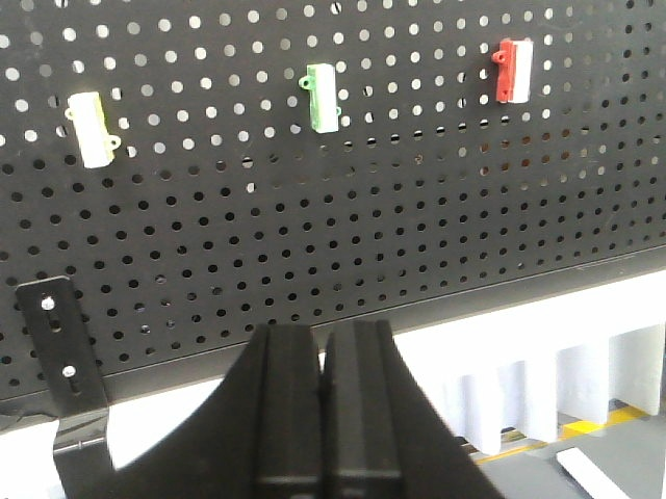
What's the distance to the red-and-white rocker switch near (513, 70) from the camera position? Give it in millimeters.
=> Around 317mm.
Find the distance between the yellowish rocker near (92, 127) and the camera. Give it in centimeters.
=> About 26.6cm.
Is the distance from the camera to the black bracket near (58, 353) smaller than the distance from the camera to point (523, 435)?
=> Yes
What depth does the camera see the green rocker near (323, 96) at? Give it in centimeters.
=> Somewhere near 28.8cm.
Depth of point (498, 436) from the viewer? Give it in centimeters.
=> Somewhere near 132.6cm.
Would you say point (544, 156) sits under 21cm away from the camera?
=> No
